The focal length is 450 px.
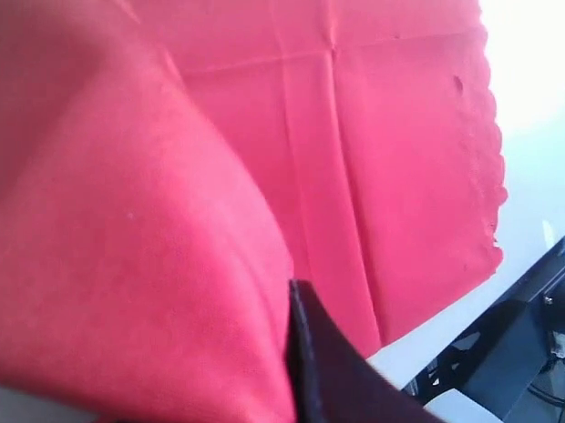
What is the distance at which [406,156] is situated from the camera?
42.1 centimetres

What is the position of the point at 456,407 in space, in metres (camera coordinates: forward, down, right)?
(0.569, 0.240, 0.213)

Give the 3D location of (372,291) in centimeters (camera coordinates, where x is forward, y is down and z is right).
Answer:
(40.4, 7.1, 8.0)

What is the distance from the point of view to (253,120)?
0.325 metres

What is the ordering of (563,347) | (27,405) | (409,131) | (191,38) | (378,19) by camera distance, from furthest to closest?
(563,347) > (409,131) > (378,19) > (191,38) > (27,405)

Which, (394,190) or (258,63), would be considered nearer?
(258,63)

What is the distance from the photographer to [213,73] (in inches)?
12.01

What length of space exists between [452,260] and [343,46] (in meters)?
0.244

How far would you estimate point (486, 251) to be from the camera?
496 mm

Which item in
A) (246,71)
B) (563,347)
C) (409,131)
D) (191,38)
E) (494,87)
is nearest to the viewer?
(191,38)

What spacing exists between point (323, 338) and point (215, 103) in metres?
0.248

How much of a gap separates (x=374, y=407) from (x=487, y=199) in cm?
48.8

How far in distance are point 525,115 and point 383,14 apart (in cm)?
25.2

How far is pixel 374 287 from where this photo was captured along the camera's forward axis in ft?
1.331

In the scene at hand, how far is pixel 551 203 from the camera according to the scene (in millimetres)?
588

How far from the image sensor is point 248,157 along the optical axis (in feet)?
1.064

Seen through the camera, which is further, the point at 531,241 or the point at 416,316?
the point at 531,241

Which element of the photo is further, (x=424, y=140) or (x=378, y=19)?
(x=424, y=140)

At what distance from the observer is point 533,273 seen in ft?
1.885

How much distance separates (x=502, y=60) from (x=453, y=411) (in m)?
0.420

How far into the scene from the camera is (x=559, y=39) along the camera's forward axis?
563 mm

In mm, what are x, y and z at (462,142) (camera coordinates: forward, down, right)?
(467, -72, 186)

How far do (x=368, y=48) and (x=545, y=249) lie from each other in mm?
383
